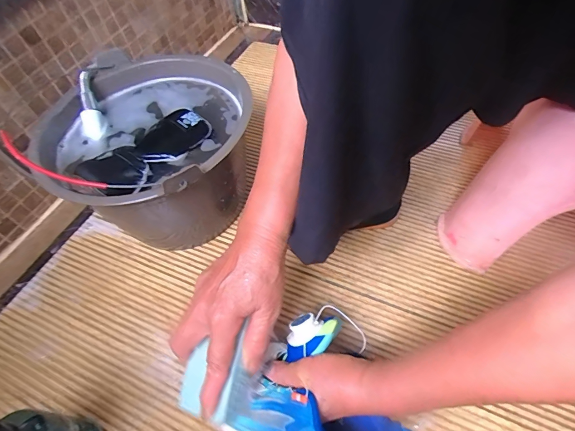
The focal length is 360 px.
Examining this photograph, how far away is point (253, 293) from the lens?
1.013ft

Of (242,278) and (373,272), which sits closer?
(242,278)

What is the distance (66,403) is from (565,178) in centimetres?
57.9

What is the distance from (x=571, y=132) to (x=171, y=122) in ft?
1.466

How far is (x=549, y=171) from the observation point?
13.70 inches

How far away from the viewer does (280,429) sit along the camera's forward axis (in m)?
0.319

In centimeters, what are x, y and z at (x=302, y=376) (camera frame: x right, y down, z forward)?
(1.4, 14.6, 32.4)

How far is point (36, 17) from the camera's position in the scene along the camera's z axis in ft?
1.571

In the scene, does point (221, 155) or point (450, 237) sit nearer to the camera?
point (221, 155)

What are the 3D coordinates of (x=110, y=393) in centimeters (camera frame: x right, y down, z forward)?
(-20.1, 20.4, 41.7)

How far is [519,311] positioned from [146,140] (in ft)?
1.449

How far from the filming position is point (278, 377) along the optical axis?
1.157 feet

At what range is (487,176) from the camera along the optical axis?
403 millimetres

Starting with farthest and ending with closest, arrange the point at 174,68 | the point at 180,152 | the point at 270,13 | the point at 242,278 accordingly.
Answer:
the point at 270,13, the point at 174,68, the point at 180,152, the point at 242,278

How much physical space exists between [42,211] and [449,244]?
0.612 metres

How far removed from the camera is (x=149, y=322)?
0.467 metres

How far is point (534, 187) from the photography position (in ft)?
1.191

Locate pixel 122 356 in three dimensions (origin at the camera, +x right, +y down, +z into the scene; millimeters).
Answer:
(-199, 171, 441)

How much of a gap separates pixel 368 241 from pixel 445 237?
10.5 cm

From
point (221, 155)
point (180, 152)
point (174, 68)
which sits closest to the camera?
point (221, 155)

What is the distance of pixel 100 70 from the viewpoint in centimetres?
50.1

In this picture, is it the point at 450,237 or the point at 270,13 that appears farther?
the point at 270,13
